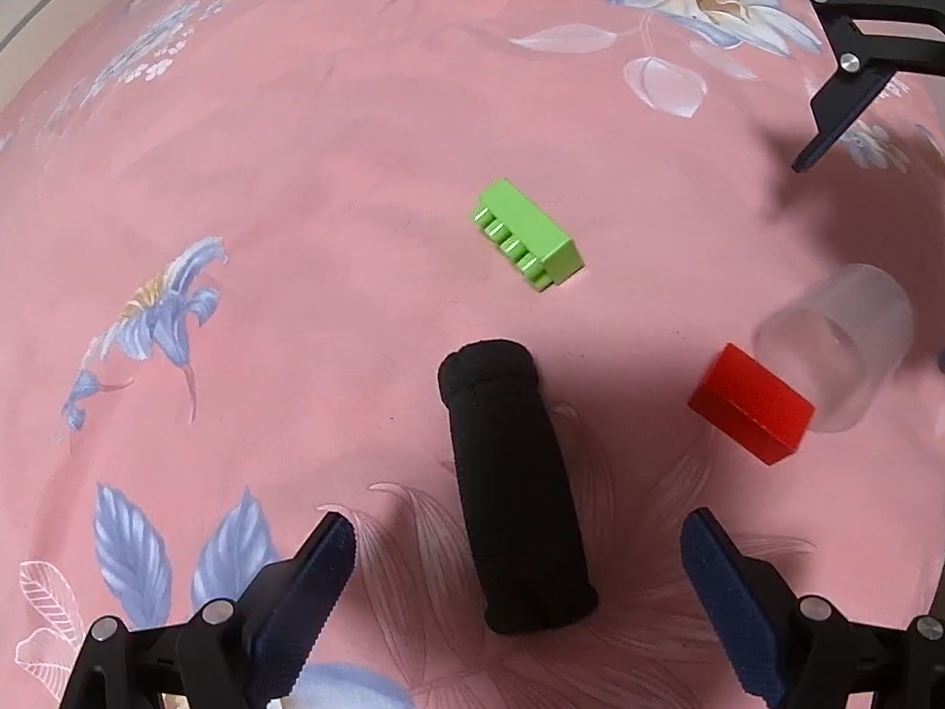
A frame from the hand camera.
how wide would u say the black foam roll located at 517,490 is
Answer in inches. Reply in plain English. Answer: From the image, the width of the black foam roll located at 517,490 is estimated at 1.2 inches.
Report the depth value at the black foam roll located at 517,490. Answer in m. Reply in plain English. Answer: The estimated depth of the black foam roll located at 517,490 from the camera is 0.121 meters.
